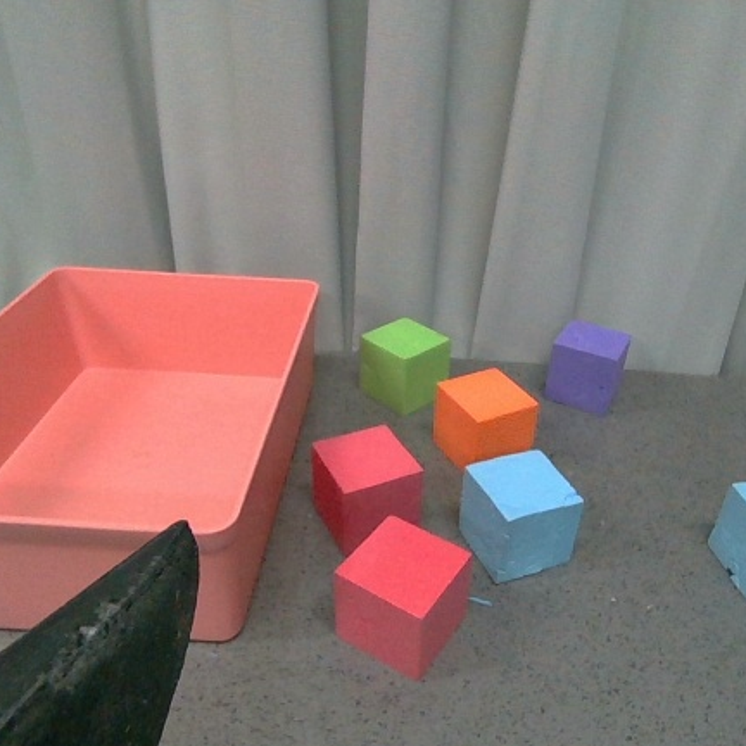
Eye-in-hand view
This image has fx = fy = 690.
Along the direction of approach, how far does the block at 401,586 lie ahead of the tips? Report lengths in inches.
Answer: 8.3 inches
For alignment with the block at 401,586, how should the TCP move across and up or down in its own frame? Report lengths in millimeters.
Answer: 19 millimeters left, 206 millimeters down
